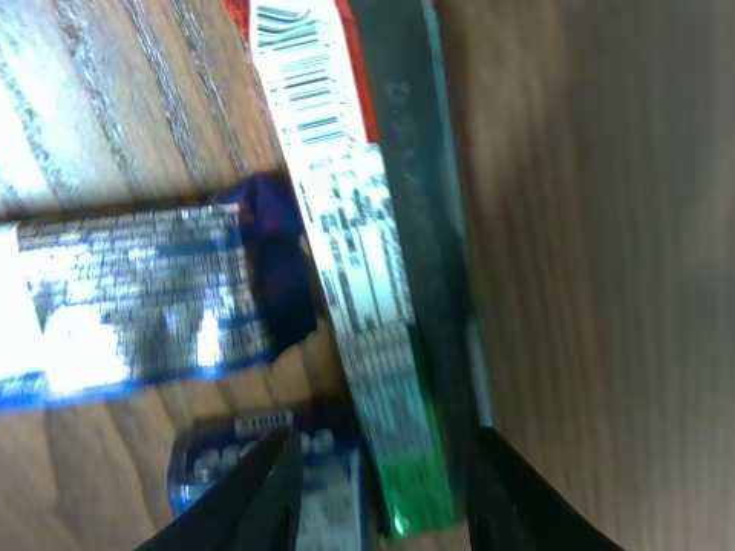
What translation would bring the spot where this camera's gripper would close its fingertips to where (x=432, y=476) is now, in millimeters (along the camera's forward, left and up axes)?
(19, -13, -13)

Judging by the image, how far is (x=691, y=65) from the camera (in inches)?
4.49

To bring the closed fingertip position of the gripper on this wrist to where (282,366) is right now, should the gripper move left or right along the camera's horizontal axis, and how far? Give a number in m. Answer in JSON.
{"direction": "left", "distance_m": 0.022}

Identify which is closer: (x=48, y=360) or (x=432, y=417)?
(x=48, y=360)

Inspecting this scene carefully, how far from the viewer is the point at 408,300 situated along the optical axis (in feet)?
0.321

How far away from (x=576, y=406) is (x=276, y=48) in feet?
0.406

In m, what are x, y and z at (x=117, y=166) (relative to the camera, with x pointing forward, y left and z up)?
(0.096, 0.048, 0.021)

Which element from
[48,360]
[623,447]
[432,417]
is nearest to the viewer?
[48,360]

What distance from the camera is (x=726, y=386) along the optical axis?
0.506 ft

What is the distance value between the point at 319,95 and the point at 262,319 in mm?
42

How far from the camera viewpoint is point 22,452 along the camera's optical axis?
0.368ft

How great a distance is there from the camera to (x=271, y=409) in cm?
12.2

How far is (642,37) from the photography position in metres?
0.109

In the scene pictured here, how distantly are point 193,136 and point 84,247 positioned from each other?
0.029 meters

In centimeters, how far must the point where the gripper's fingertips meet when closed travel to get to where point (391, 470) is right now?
2.0

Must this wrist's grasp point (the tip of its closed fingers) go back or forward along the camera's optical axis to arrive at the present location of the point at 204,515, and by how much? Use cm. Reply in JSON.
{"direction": "back", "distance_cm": 3.4}

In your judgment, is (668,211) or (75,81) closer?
(75,81)

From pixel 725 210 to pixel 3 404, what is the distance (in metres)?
0.170

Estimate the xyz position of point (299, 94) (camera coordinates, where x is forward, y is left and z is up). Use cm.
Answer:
(8.3, 1.1, 3.0)

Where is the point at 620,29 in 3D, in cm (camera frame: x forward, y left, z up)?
(10.7, -5.6, 5.4)

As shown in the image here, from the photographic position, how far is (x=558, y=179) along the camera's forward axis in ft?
0.383

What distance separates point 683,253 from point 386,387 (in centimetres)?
9.2

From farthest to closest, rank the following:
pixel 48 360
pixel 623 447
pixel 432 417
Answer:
pixel 623 447 > pixel 432 417 > pixel 48 360

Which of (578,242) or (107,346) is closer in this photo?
(107,346)

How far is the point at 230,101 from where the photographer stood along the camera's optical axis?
97mm

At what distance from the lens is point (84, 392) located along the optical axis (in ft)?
0.291

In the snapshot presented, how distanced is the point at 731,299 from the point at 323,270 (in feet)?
0.409
